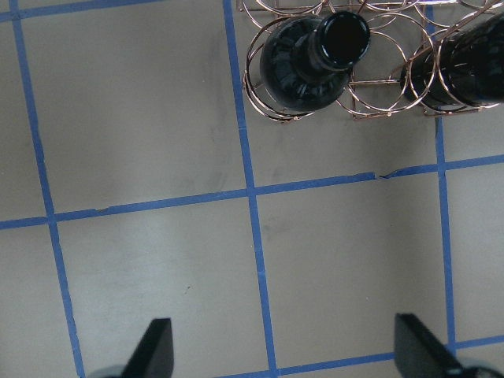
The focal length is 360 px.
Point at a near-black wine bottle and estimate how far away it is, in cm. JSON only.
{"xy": [310, 54], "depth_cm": 20.8}
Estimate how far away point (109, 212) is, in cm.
44.3
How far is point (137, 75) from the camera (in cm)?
42.6
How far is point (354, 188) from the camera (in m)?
0.45
